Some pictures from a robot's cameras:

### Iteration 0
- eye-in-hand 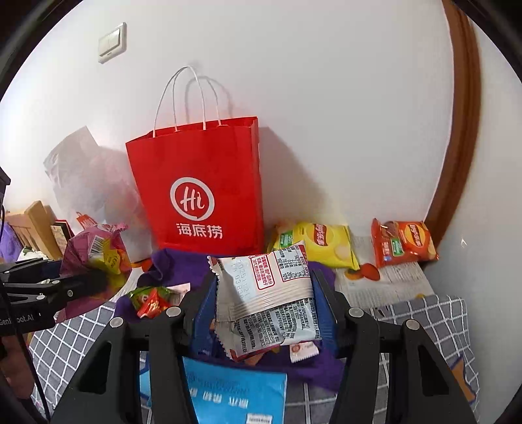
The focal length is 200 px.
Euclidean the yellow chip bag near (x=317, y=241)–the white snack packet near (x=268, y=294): 31 cm
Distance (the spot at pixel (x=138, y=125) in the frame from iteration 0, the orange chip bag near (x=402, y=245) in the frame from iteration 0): 64 cm

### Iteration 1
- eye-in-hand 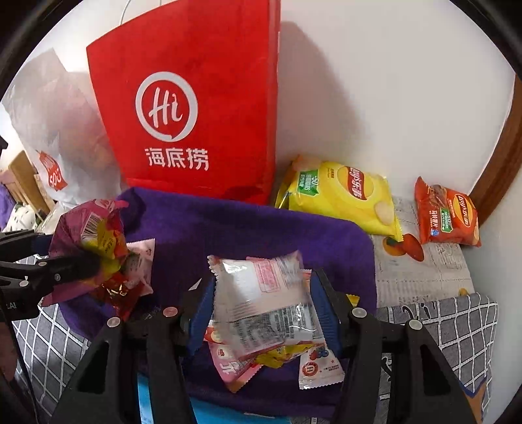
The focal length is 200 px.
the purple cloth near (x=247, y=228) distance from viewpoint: 25 cm
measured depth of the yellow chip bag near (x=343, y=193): 25 cm
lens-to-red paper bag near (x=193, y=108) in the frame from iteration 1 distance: 16 cm
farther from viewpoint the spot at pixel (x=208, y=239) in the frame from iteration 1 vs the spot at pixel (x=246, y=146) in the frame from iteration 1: The spot at pixel (x=208, y=239) in the frame from iteration 1

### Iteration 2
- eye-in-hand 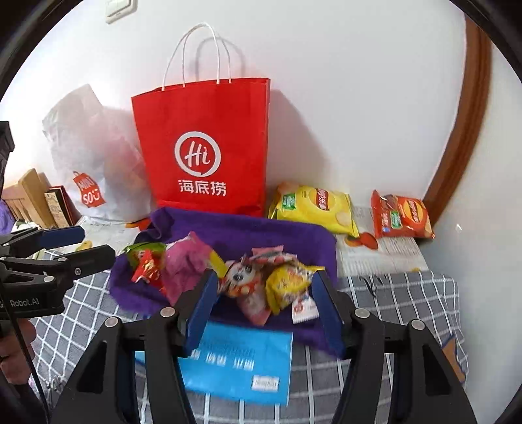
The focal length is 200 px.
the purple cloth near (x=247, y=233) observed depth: 38 cm
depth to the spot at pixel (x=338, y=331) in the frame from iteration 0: 7 cm
